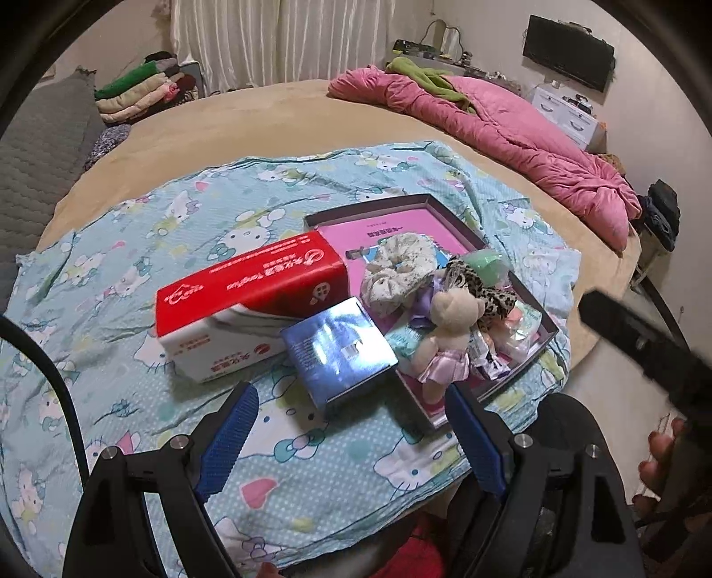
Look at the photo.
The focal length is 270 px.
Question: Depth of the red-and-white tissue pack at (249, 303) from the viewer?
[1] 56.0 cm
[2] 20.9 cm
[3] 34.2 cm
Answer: [2] 20.9 cm

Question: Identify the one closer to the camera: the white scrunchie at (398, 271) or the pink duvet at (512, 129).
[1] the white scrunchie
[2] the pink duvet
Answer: [1] the white scrunchie

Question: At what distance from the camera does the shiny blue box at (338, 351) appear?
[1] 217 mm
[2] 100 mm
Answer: [1] 217 mm

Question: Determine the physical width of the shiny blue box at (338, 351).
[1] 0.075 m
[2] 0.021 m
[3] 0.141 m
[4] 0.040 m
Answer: [1] 0.075 m

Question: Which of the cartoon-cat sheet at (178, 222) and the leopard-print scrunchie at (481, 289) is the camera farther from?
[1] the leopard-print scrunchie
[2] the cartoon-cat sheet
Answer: [2] the cartoon-cat sheet

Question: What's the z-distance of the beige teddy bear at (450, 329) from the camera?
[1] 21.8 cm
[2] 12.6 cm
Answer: [1] 21.8 cm

